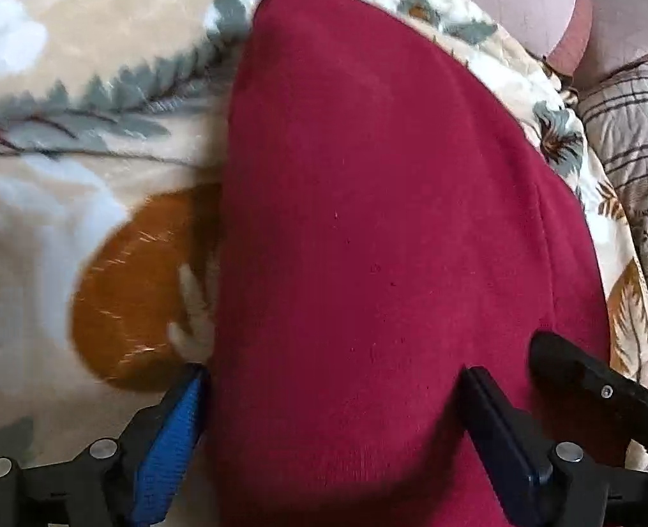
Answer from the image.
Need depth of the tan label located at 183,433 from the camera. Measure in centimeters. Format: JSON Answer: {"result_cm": null}
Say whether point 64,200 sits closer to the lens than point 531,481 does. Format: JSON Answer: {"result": false}
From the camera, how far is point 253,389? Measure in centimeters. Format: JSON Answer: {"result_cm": 9.5}
